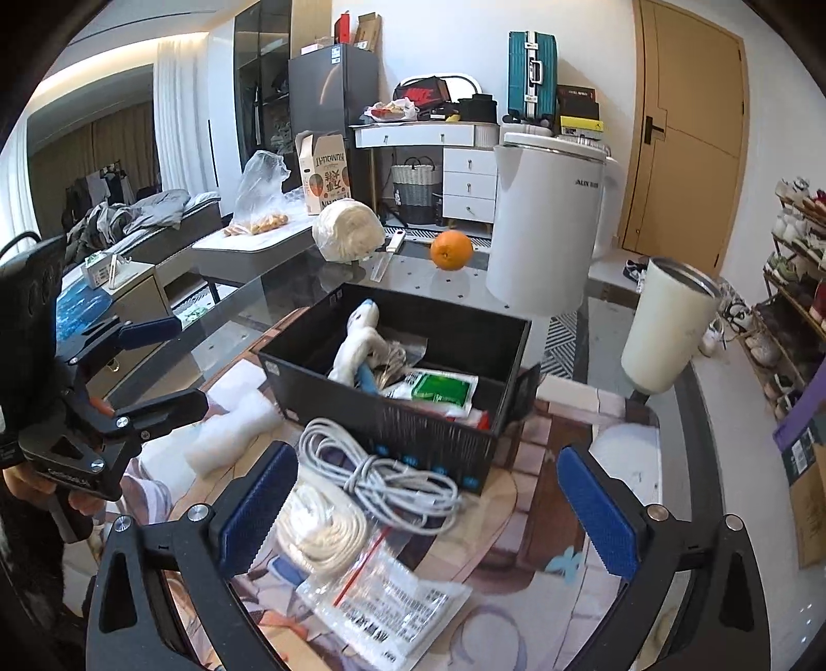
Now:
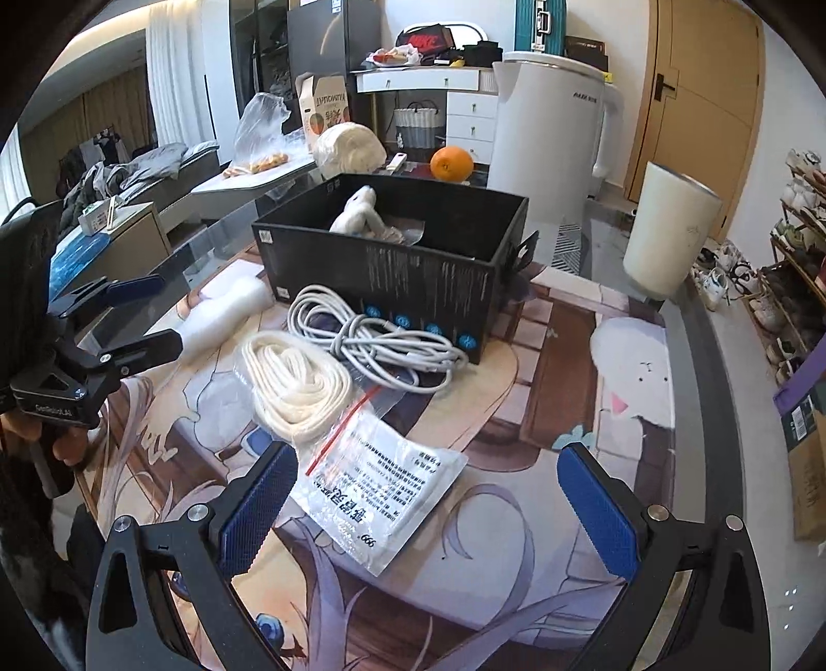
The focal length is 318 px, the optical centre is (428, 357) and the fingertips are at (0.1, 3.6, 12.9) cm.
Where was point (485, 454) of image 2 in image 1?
[486, 580]
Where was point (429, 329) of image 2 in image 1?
[435, 469]
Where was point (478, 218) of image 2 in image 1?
[480, 339]
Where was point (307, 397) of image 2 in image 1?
[327, 538]
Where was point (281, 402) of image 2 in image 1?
[302, 541]
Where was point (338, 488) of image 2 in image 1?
[362, 613]
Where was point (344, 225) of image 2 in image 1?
[349, 359]
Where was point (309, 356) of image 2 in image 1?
[325, 494]
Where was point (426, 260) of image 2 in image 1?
[434, 423]
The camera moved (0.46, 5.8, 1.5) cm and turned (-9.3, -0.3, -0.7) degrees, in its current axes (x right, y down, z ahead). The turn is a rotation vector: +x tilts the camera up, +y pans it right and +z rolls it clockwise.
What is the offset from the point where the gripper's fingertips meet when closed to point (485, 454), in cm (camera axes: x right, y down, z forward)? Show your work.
In image 1: (486, 580)
Lens distortion: too large to triangulate
Depth ≈ 16.1 cm
Right of the camera ≈ 3.0 cm
Down from the camera ≈ 5.1 cm
Offset = (right, down, depth) - fingertips = (3.0, 5.1, 16.1) - (0.1, 3.6, 12.9) = (2.9, 1.5, 3.2) cm
Between the fingers? no
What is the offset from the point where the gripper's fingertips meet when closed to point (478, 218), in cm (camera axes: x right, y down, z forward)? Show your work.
In image 1: (480, 339)
Lens distortion: too large to triangulate
Depth ≈ 24.5 cm
Right of the camera ≈ 4.2 cm
Down from the camera ≈ -11.6 cm
Offset = (right, down, depth) - fingertips = (4.2, -11.6, 24.5) - (0.1, 3.6, 12.9) = (4.1, -15.2, 11.6) cm
Between the fingers? no
